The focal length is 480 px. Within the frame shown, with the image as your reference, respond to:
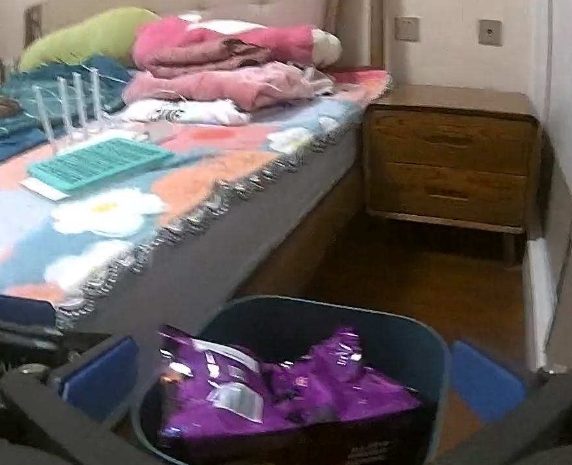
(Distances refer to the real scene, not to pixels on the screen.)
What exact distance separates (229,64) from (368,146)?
0.464m

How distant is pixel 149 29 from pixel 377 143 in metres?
0.820

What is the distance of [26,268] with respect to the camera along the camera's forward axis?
0.493 metres

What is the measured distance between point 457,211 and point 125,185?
3.032 feet

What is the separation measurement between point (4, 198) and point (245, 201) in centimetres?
40.0

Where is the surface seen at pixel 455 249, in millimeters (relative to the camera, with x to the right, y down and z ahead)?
(512, 52, 1399)

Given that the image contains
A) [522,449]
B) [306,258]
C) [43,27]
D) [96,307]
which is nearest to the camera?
[522,449]

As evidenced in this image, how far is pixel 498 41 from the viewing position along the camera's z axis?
1.365m

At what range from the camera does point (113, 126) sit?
109.2cm

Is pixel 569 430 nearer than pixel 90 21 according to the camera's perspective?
Yes

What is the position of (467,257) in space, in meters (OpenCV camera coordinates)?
(0.534, 0.073, 1.355)

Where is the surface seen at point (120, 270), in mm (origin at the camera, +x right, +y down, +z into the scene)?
(-184, 42, 517)

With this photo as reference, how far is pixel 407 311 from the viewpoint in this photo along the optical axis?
1.149 m

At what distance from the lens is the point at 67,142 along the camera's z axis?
3.211 ft

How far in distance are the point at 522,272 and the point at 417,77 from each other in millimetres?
723

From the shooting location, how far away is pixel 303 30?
1240 mm

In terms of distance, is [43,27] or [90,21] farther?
[43,27]

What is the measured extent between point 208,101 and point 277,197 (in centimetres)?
33.9

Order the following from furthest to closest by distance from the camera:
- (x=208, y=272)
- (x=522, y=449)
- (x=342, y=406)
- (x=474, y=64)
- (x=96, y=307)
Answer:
(x=474, y=64), (x=208, y=272), (x=96, y=307), (x=342, y=406), (x=522, y=449)

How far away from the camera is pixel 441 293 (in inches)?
47.63

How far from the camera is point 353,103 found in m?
1.236

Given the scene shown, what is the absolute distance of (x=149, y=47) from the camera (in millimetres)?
1373

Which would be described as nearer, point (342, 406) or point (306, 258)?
point (342, 406)
